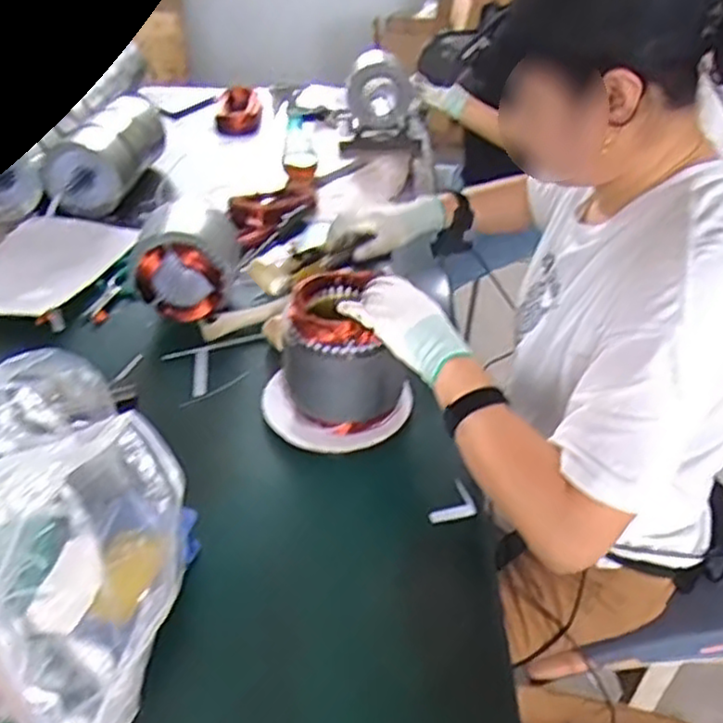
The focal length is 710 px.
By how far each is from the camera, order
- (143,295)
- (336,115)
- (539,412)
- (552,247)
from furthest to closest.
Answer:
(336,115) > (143,295) > (552,247) > (539,412)

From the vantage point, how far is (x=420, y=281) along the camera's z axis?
122.9 centimetres

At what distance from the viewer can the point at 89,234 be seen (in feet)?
4.552

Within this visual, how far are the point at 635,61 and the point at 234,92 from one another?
1.610m

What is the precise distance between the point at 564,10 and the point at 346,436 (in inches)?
21.30

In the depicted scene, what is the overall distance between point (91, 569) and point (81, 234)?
2.979 ft

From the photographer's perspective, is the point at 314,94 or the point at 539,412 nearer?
the point at 539,412

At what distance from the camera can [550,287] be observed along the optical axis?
927 mm

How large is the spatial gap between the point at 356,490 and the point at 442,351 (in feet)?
0.680

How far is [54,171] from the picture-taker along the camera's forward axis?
1.427 metres

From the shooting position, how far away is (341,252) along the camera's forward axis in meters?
1.235

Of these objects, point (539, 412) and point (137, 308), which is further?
point (137, 308)

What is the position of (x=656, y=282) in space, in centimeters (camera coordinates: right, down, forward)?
(28.2, -7.6, 67.3)

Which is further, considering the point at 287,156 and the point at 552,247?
the point at 287,156

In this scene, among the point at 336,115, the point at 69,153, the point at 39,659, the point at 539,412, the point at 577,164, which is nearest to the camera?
the point at 39,659

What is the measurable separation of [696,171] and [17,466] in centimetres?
70.4

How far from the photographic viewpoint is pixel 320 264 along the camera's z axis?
1240 mm

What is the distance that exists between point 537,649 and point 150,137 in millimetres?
1292

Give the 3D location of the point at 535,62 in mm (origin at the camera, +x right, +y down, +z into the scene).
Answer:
(169, -291, 687)

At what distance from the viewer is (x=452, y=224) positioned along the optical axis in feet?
3.914

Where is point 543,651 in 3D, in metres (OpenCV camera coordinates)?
(0.251, 0.399, 0.973)

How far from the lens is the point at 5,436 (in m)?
0.717

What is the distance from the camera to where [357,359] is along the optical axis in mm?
838
